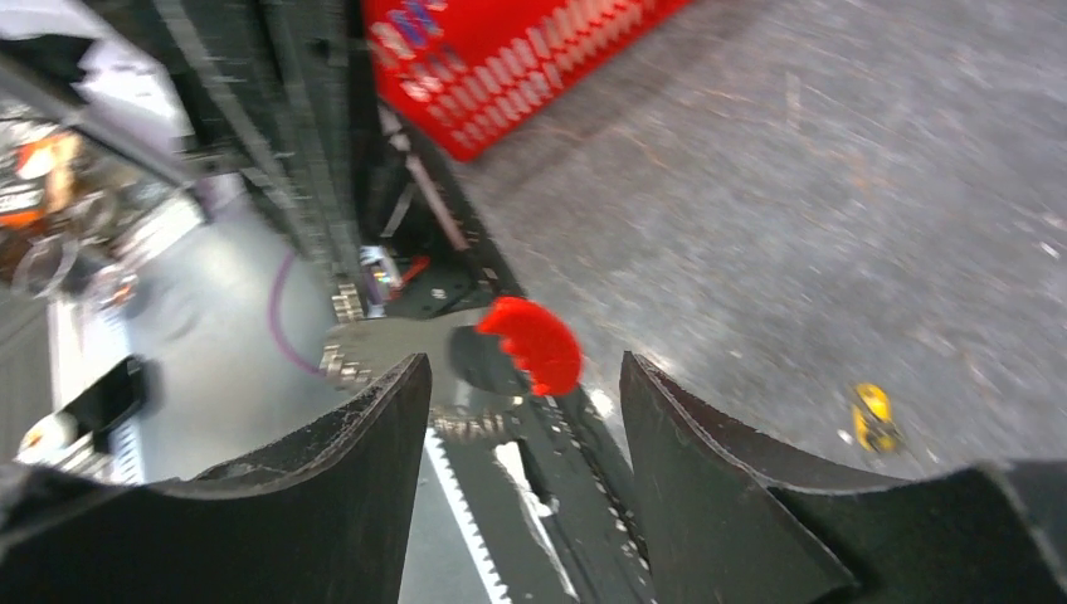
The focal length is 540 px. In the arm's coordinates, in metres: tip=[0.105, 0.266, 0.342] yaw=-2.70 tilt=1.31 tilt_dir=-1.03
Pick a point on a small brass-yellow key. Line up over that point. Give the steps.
Small brass-yellow key: pixel (871, 417)
Spot straight below the gripper: (671, 478)
Error right in the image ≈ 0.150 m
Error up in the image ≈ 0.036 m
Image right, in the arm's axes = (cos(yaw), sin(yaw)) = (cos(-2.70), sin(-2.70)) = (-0.904, -0.427)
Image up, in the arm's axes = (-sin(yaw), cos(yaw)) = (0.427, -0.904)
Move = error right × image right + error up × image up = 0.150 × (-0.904, -0.427) + 0.036 × (0.427, -0.904) = (-0.120, -0.097) m
New position = tip + move = (0.105, 0.266) + (-0.120, -0.097) = (-0.015, 0.169) m
Distance to move = √((-0.120)² + (-0.097)²) = 0.154 m
Lined up already (within 0.02 m)? 0.154 ≥ 0.02, so no
